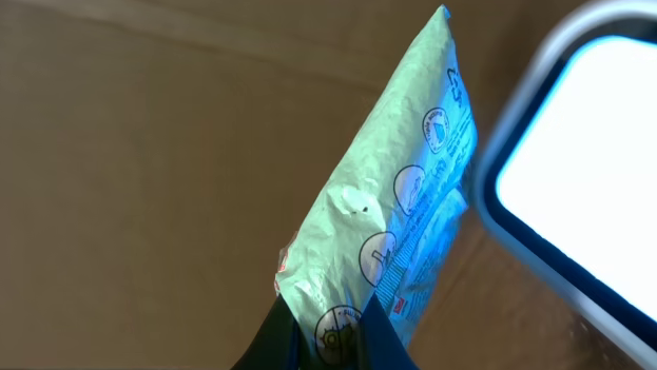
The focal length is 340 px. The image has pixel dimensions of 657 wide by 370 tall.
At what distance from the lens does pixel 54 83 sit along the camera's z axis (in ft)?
0.624

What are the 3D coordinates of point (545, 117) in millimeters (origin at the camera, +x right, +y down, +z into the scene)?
(79, -25, 124)

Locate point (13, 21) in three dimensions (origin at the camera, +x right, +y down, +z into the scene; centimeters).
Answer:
(-15.4, -8.0, 16.6)

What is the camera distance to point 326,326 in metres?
0.070

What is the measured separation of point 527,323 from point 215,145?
23.5cm

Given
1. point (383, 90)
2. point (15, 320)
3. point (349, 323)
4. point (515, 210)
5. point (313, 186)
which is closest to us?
point (349, 323)

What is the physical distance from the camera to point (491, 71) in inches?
7.70

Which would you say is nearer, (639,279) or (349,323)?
(349,323)

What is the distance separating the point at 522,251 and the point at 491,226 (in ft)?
0.052

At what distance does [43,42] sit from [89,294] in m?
0.276

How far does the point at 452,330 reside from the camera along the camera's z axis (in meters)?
0.293

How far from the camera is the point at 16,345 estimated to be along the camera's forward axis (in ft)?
1.326

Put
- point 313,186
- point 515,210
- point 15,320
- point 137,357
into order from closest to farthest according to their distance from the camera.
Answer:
point 515,210 < point 313,186 < point 15,320 < point 137,357

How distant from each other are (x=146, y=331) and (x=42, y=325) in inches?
4.17

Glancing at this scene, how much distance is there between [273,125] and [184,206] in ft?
0.349

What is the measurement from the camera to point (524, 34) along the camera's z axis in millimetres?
182

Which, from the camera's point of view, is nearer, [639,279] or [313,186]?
[639,279]

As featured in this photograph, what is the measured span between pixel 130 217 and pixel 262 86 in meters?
0.165

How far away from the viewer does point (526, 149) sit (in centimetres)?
13.0

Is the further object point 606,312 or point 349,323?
point 606,312

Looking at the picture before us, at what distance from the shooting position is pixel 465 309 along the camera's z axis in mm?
283

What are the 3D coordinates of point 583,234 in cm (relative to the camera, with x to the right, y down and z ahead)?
(8.5, 1.6, 11.3)

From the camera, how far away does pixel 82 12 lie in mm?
166
